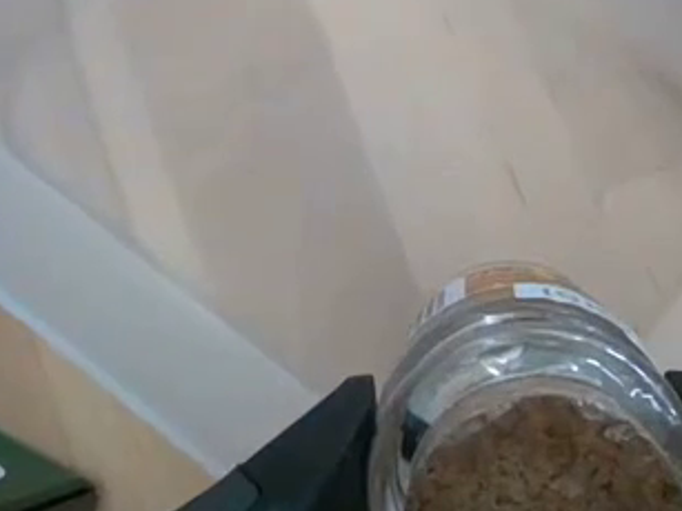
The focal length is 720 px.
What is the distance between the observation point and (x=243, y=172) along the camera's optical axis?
0.188 m

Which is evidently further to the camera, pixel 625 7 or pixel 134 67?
pixel 134 67

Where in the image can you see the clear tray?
(465, 94)

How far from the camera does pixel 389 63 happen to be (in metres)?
0.184

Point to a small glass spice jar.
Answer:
(536,476)

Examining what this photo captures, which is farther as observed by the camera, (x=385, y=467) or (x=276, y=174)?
(x=276, y=174)

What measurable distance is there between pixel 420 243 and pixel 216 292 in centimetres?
5.2

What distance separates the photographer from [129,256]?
190 millimetres

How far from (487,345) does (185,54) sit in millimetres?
136

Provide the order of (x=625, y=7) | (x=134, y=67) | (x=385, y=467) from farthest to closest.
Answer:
1. (x=134, y=67)
2. (x=625, y=7)
3. (x=385, y=467)

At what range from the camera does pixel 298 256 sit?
18.2 centimetres

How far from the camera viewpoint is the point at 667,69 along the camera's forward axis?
0.169 metres

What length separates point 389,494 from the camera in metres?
0.083

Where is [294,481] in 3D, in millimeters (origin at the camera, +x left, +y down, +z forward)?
(4, 22, 72)

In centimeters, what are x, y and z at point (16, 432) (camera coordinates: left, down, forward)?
(8.0, 4.4, 18.9)

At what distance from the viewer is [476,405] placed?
0.251 feet

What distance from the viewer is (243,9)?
7.57 inches

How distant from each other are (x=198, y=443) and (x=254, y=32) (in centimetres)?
10.4

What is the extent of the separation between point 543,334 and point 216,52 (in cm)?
13.5
